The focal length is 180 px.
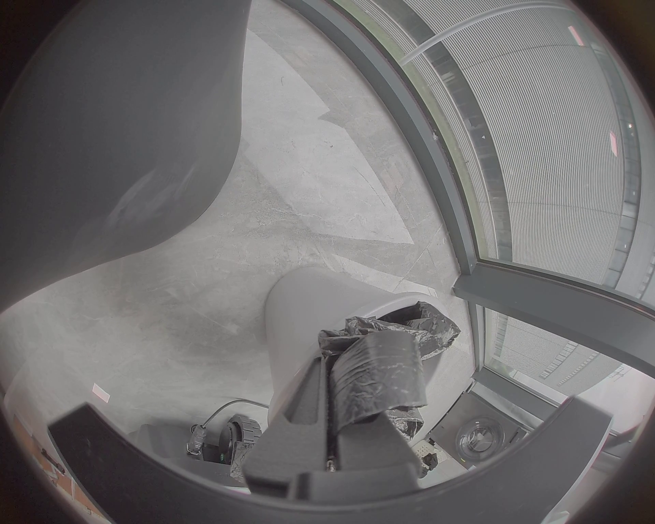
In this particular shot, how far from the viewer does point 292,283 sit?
0.901ft

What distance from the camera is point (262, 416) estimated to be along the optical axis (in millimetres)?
372

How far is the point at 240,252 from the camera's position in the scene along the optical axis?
0.290 meters

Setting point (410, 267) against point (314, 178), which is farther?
point (410, 267)

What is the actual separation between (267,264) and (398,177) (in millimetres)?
365

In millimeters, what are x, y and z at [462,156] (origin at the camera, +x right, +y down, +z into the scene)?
(384, -305, 380)

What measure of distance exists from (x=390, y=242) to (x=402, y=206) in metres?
0.097

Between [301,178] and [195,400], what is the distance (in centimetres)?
55.2

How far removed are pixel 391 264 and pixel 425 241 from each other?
0.146 metres

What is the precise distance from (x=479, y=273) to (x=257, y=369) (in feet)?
2.586

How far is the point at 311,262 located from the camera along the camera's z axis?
1.145 feet

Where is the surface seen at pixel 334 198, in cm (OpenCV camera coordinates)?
(1.4, -12.9, 34.1)

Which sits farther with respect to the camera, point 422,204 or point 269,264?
point 422,204

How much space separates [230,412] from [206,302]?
0.317 m

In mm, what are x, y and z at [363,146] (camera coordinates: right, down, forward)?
(79, -257, 342)

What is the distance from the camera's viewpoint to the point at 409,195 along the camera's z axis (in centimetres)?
42.0

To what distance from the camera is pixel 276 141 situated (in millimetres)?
273

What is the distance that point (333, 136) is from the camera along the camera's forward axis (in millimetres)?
312

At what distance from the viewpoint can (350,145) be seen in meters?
0.330

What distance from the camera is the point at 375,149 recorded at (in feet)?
1.161
